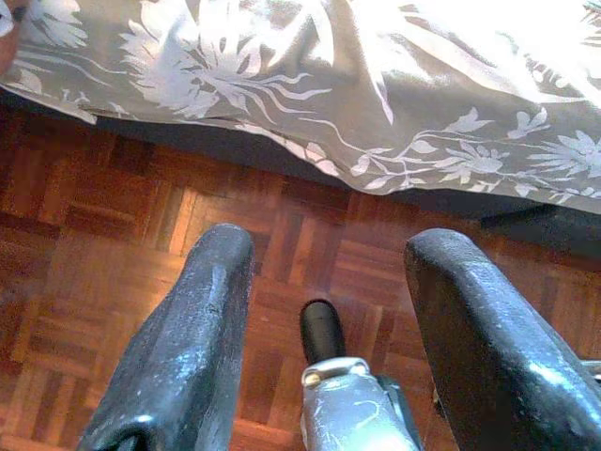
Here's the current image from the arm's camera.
1. closer to camera: the beige leaf-print bedsheet @ (x=376, y=102) or pixel (x=362, y=265)? Tell me briefly.
The beige leaf-print bedsheet @ (x=376, y=102), I think.
2. Which is the far one, the brown parquet floor @ (x=113, y=245) or pixel (x=84, y=111)? Answer in a sentence.
It would be the brown parquet floor @ (x=113, y=245).
3. Give me the range from the camera to pixel (x=229, y=175). No need to be exact. Answer in a sentence.
Pixel (x=229, y=175) sits about 725 millimetres away.
4. If I'm looking through this camera, how far away is pixel (x=294, y=266)? No need to be exact. Tell me briefly.
Estimated at 717 millimetres.
5. camera distance: pixel (x=113, y=62) less than pixel (x=475, y=18)?
nope
6. Less than 200 millimetres between the lens and pixel (x=475, y=252)?
yep
7. How far apart, point to point, are the beige leaf-print bedsheet @ (x=376, y=102) and the brown parquet floor @ (x=113, y=245)? No need to be exact. Answer in a sentence.
It comes to 594 millimetres.
8. What's the length of the vector from pixel (x=113, y=62) to pixel (x=229, y=175)? No need to be exact. Tell me briefly.
Roughly 376 millimetres in a straight line.
